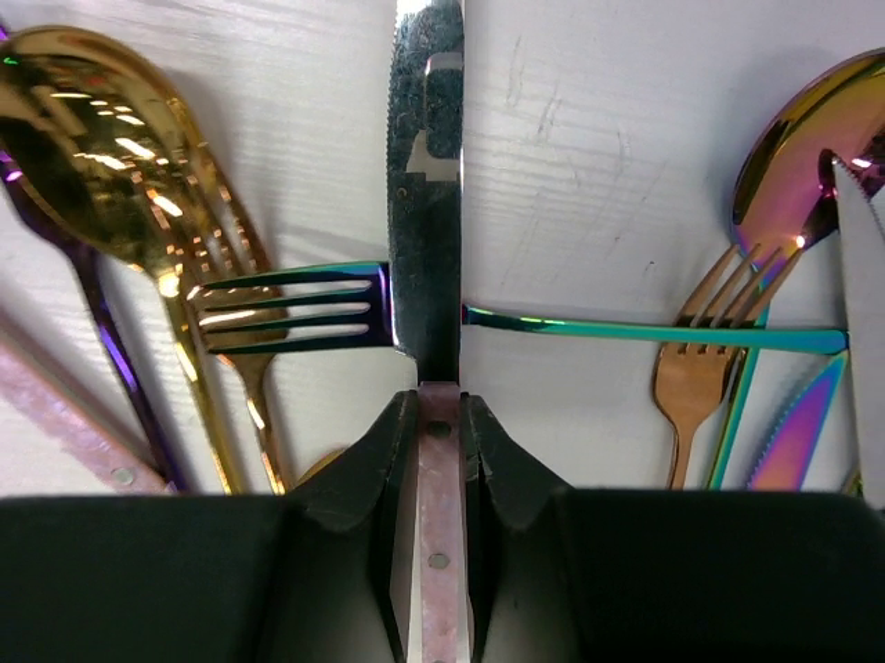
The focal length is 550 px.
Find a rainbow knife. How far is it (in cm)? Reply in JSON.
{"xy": [795, 428], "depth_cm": 16.7}
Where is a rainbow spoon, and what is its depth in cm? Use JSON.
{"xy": [809, 152], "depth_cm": 12.6}
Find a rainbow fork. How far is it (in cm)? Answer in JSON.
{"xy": [291, 307], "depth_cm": 14.3}
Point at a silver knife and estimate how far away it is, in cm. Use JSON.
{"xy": [425, 180], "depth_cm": 12.4}
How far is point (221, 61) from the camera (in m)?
0.120
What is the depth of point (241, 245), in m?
0.132
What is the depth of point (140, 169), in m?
0.116
